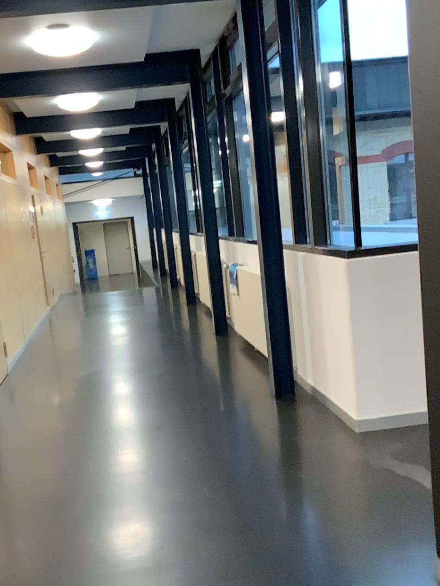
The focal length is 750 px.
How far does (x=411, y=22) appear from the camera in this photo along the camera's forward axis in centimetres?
237

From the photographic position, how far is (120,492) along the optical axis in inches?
155

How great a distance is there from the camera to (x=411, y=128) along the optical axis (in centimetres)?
251

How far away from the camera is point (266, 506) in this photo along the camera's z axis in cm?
358

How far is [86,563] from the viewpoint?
314 cm

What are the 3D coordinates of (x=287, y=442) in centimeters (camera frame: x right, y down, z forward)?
(41, 91, 454)

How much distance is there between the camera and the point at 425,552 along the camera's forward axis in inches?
117

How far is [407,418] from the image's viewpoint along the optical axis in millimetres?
4504

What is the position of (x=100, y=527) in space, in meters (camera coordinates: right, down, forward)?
(-0.57, 1.11, 3.50)

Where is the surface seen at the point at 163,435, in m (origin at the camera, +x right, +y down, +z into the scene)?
(-0.37, 0.94, 4.88)

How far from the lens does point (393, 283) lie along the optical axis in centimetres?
444

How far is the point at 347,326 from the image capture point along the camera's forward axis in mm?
4611
